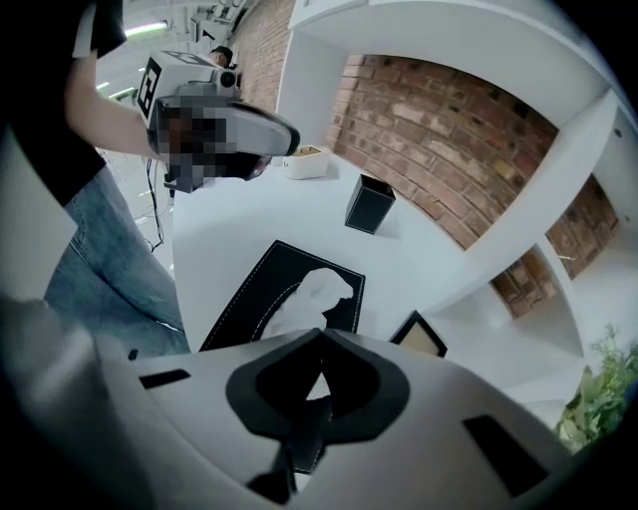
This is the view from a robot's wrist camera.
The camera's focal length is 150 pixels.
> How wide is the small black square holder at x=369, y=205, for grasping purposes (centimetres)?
About 9.6cm, judging by the image.
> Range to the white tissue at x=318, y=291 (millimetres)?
The camera is 144mm from the white tissue at x=318, y=291.
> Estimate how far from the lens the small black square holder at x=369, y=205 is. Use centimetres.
The small black square holder at x=369, y=205 sits about 33.7cm away.
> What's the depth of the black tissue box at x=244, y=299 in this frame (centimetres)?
The depth is 13.0cm.
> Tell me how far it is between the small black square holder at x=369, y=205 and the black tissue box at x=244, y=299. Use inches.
Close to 12.6in.
